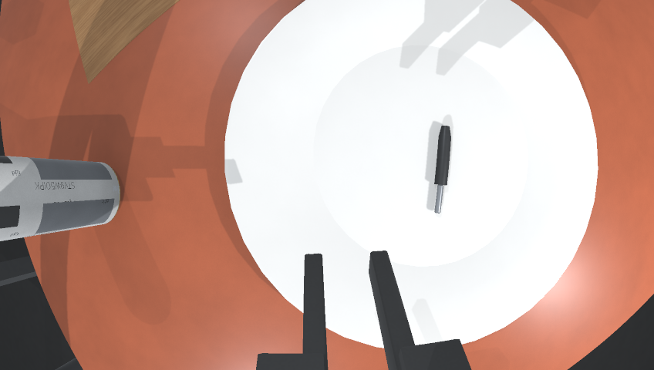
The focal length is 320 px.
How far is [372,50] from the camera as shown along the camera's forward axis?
198mm

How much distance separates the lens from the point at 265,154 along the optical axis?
0.197 meters

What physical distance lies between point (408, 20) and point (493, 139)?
9.9 cm

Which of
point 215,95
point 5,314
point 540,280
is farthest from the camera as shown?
point 5,314

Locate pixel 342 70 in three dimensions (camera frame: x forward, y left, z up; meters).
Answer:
(0.200, -0.010, 0.076)

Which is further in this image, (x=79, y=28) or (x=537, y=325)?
(x=79, y=28)

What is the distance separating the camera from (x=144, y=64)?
0.727 ft

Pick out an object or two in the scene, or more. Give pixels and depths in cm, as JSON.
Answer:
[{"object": "plug", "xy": [442, 164], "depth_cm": 18.7}, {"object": "plate", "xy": [372, 154], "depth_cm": 20.0}, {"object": "can", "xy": [55, 196], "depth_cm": 15.2}]

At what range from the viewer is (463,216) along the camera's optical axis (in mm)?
194

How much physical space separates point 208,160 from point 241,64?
7.4 cm

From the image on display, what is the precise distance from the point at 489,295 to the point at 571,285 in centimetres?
8.3

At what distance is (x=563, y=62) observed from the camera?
16.9 cm

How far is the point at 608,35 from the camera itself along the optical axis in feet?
0.589

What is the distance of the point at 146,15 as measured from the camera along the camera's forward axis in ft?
0.725

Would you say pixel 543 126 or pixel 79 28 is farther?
pixel 79 28

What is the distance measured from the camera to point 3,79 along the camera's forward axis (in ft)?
0.822

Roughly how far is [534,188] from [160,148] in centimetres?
27.4

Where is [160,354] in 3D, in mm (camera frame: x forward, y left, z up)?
(224, 145, -148)
